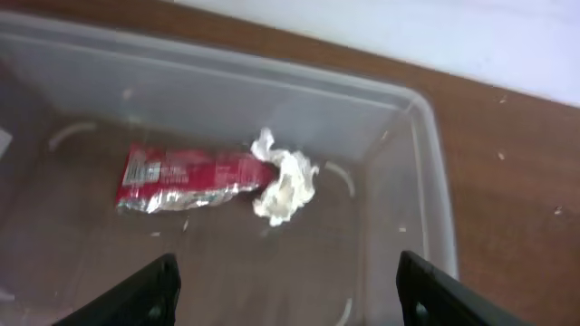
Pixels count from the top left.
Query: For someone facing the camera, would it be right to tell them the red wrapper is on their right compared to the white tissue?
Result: yes
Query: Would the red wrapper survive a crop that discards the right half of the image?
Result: yes
